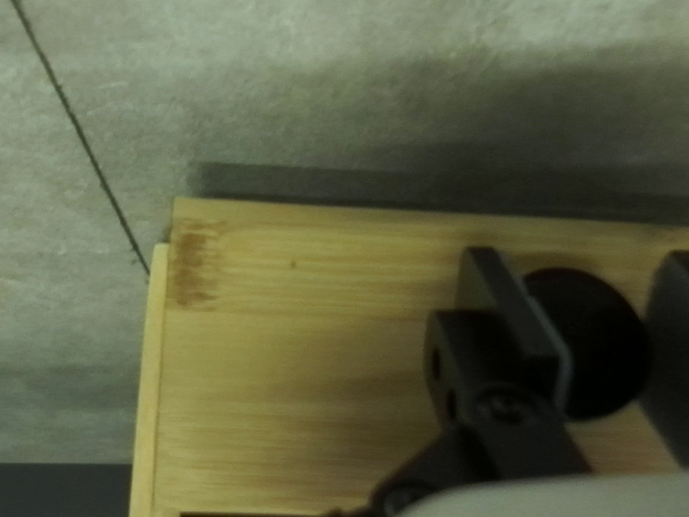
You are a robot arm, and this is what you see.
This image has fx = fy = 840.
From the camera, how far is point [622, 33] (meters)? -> About 0.170 m.
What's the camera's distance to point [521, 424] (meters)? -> About 0.114 m.
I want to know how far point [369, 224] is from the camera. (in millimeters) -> About 197 mm.
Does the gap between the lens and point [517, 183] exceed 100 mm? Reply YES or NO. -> YES.
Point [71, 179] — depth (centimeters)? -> About 20.8 cm.
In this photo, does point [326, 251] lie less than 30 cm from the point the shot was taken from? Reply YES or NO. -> YES.
